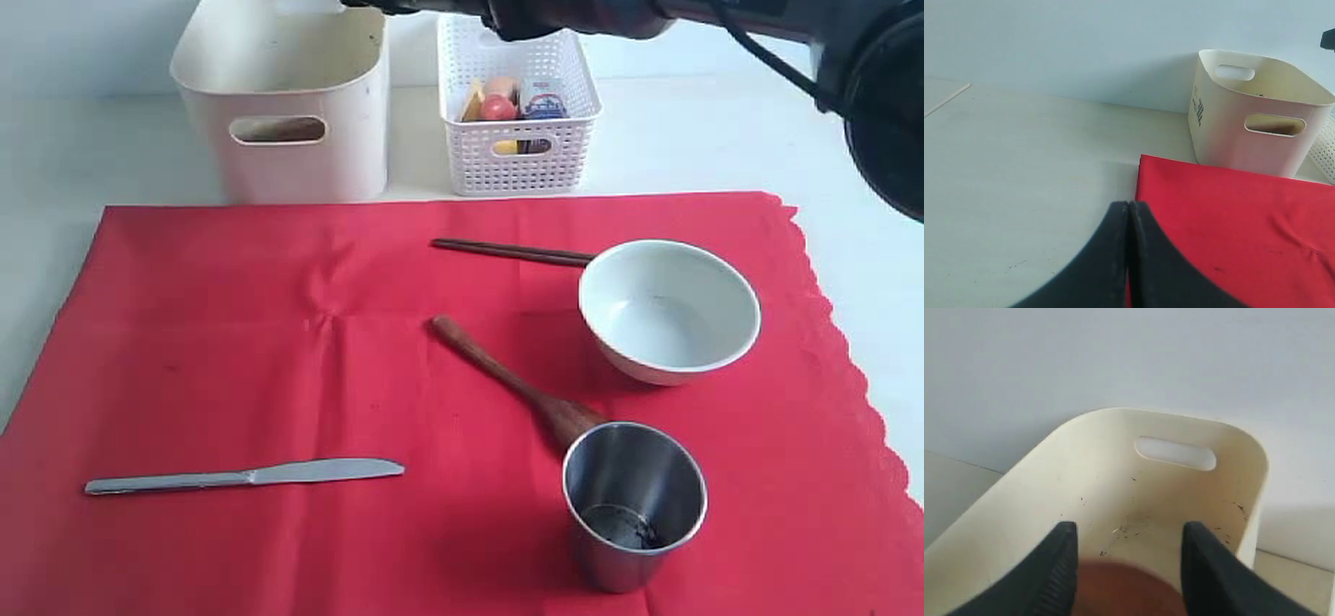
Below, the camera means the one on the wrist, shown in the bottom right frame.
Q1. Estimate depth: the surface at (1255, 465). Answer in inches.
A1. approximately 10.1 in

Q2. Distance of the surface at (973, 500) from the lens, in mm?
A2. approximately 480 mm

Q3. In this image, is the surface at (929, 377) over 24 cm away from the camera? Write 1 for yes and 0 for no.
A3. 1

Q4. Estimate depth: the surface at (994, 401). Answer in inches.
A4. approximately 15.8 in

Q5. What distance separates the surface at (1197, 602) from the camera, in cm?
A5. approximately 10.1 cm

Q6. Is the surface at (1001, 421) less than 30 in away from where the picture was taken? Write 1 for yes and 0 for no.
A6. 1

